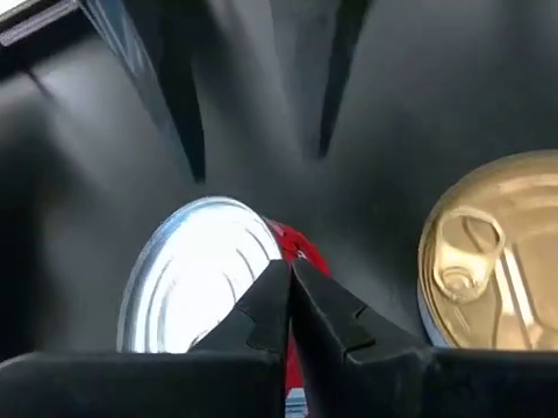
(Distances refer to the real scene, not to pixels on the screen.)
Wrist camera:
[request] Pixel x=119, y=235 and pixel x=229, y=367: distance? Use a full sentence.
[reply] Between pixel x=119, y=235 and pixel x=229, y=367, the distance is 193 millimeters.
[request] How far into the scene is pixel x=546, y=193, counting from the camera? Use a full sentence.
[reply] Measured from the camera, pixel x=546, y=193 is 126 millimeters away.
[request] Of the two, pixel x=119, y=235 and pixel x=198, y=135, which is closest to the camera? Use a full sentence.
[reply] Between pixel x=119, y=235 and pixel x=198, y=135, the one closer to the camera is pixel x=198, y=135.
